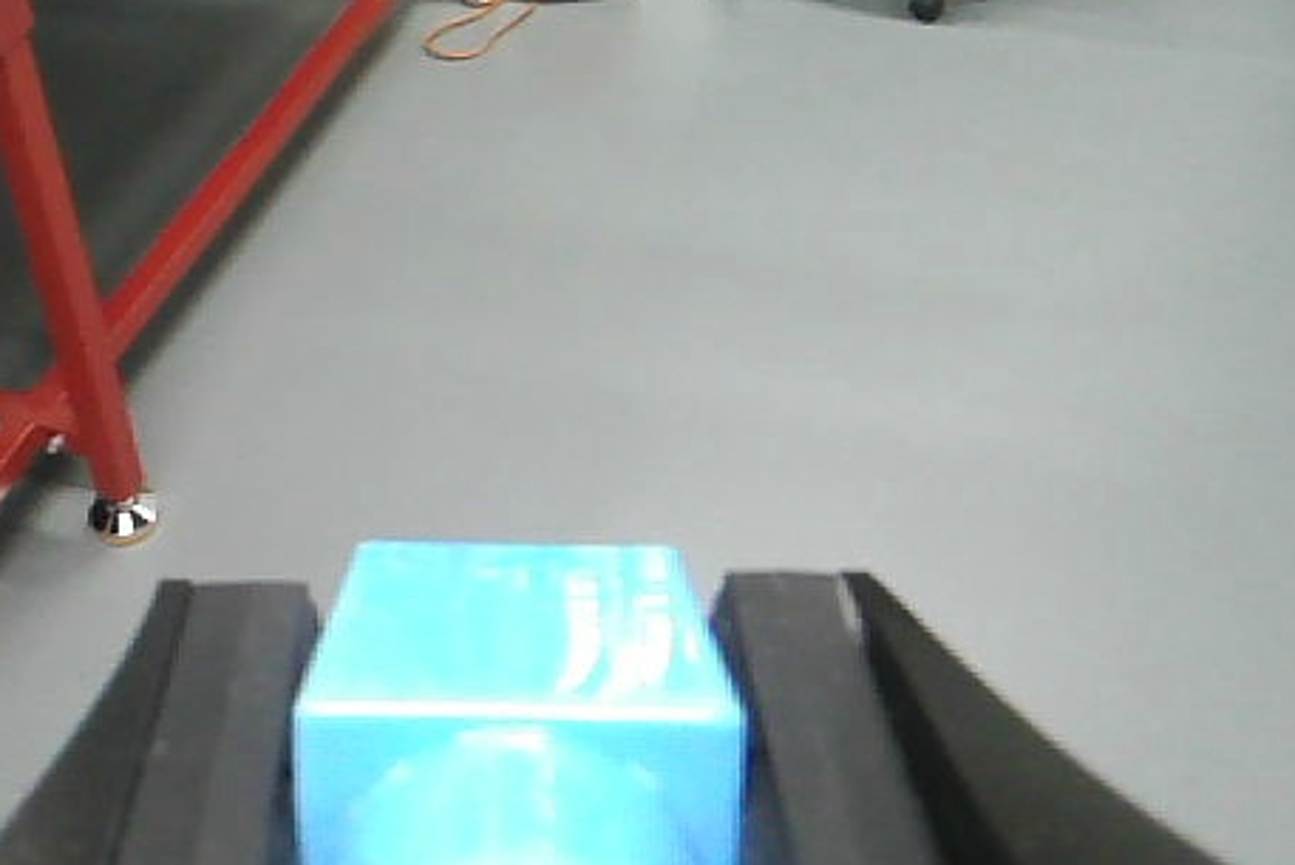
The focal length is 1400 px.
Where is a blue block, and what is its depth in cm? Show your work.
Position in the image: (519, 716)
Endpoints: (296, 784), (741, 784)
Span in the image = 741 − 296 = 445 px
True span ≈ 2.9 cm
Distance from the camera = focal length × true span / span in the image = 1400 × 2.9 / 445 = 9.1 cm
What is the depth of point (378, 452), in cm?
169.1
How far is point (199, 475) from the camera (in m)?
1.67
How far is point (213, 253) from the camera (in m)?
2.00
